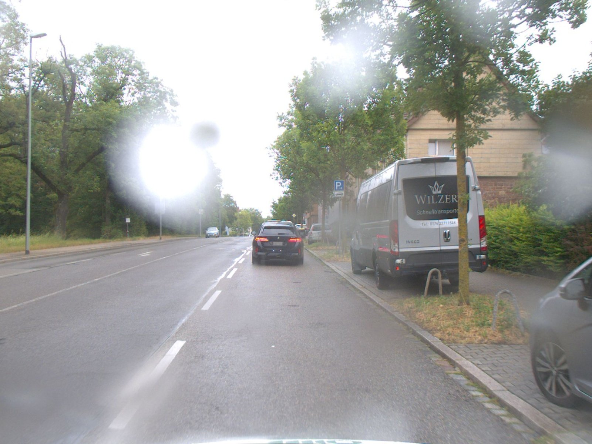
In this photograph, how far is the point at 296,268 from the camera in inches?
820

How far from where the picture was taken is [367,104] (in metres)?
25.6

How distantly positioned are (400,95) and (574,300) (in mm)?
6731

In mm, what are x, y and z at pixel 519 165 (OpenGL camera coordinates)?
(13615, 3270, -36722)

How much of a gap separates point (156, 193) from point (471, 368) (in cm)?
6669

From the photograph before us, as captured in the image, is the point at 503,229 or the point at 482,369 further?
the point at 503,229

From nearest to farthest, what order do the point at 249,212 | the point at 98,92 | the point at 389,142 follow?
the point at 249,212 < the point at 389,142 < the point at 98,92

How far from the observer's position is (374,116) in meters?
26.1

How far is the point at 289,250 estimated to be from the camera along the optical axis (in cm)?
2080

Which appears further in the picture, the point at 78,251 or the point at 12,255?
the point at 78,251

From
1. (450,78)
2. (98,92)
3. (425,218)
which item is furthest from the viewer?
(98,92)

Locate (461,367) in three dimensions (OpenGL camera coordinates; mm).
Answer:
(1789, -1500, -6513)

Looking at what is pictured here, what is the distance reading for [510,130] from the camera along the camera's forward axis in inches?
1450

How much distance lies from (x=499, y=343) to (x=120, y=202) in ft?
197

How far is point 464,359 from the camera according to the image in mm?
6748

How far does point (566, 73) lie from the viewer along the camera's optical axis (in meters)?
13.5

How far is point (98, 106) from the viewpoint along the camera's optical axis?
159ft

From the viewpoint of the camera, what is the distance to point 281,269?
20.7 meters

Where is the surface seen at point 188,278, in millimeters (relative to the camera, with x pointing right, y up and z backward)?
(-2847, -1428, -15776)

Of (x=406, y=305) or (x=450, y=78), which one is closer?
(x=450, y=78)

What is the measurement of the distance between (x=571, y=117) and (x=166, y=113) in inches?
2414

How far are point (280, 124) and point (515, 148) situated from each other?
1448 centimetres

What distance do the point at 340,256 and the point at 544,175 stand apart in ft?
40.1
